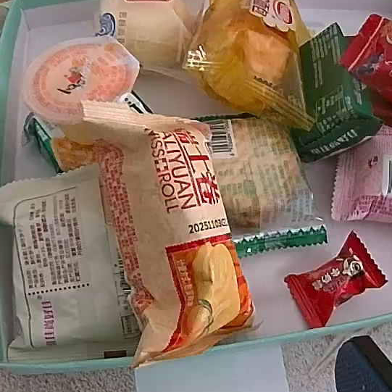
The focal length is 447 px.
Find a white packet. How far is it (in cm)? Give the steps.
Position in the image: (60, 261)
Edges: (49, 178), (76, 359)
Apparent size = √((76 − 49)² + (359 − 178)²) = 183 px
Real size ≈ 7.9 cm
Distance = focal length × real size ÷ apparent size = 447 × 7.9 ÷ 183 = 19.3 cm
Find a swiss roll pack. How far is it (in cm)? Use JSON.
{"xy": [169, 233], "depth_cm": 14.8}
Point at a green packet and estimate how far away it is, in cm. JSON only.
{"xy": [274, 178], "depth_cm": 19.6}
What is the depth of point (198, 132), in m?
0.167
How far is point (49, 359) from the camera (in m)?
0.173
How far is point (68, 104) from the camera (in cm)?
16.8
